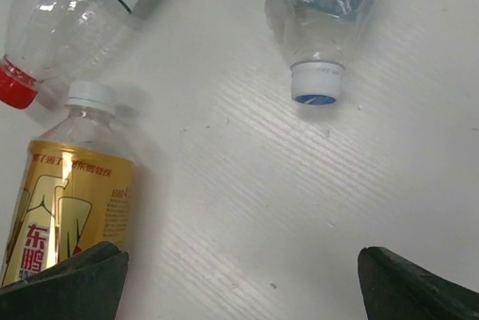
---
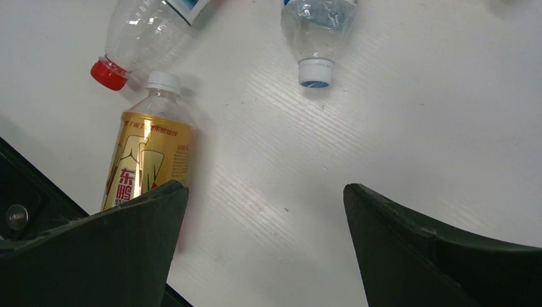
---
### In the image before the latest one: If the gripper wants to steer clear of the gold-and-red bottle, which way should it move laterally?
Right

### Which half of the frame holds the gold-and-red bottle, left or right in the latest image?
Left

